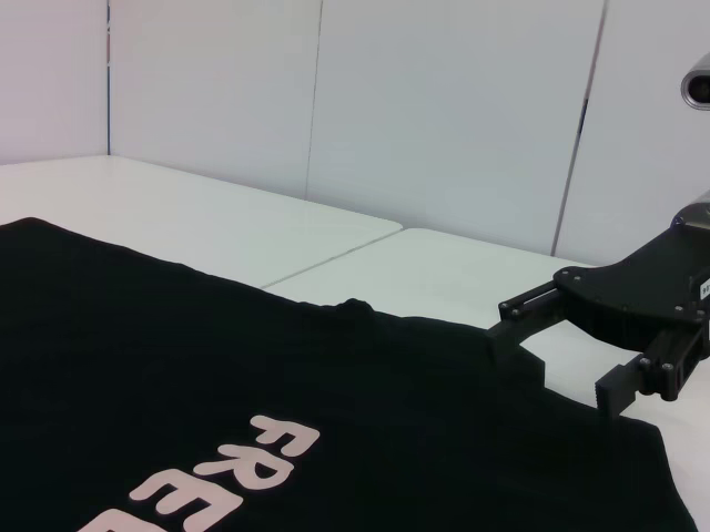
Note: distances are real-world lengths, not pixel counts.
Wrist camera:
line length the spot at (591, 264) to the spot at (230, 134)	55.1 cm
depth to the spot at (194, 81)	102.3 cm
pixel of the shirt	(222, 389)
